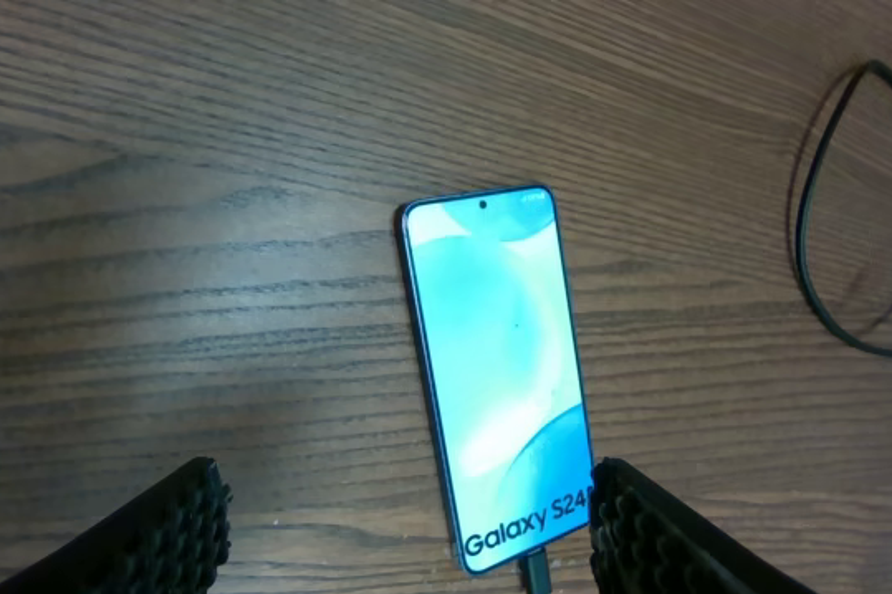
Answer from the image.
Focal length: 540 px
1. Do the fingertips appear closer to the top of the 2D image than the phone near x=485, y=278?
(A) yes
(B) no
B
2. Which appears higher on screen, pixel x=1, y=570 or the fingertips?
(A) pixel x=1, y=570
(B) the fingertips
B
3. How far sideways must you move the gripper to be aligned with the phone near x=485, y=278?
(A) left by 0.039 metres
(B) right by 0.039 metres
B
